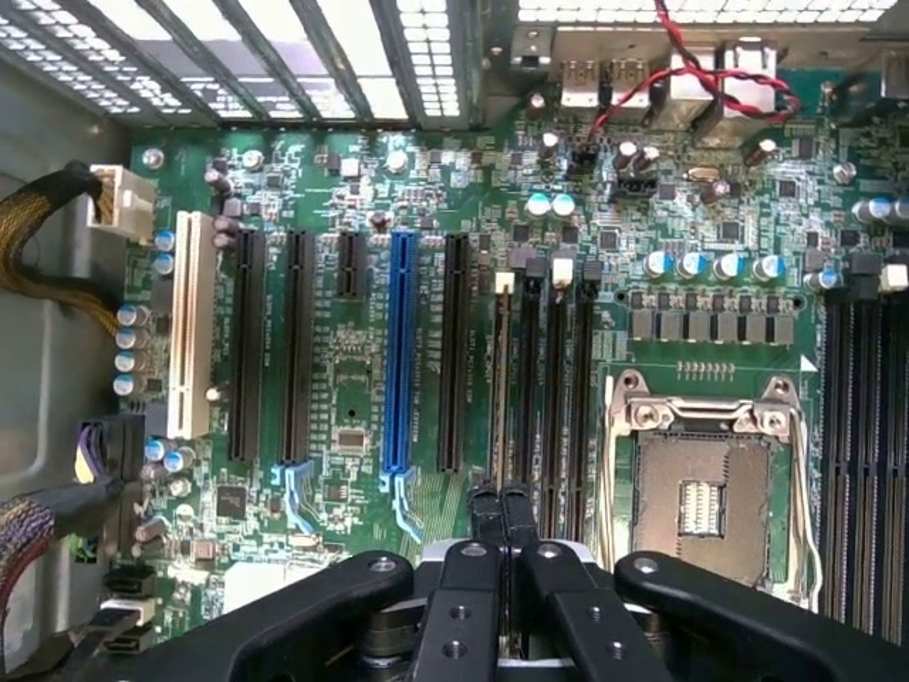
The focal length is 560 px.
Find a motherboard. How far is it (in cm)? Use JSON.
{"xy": [379, 323], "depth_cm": 22.0}
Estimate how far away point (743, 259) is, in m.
0.211
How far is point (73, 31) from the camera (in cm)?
15.9
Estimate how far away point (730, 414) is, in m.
0.207
